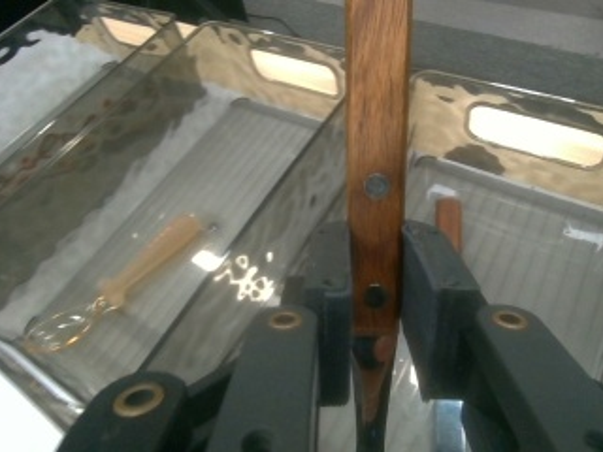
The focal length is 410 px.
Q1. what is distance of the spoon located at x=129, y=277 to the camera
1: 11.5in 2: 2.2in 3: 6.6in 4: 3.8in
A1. 1

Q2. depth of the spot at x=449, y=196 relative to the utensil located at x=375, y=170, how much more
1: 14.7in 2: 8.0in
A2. 2

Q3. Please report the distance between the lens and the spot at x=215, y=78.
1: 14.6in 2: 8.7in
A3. 1

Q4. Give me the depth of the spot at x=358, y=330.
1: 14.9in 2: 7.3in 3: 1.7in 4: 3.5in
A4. 4

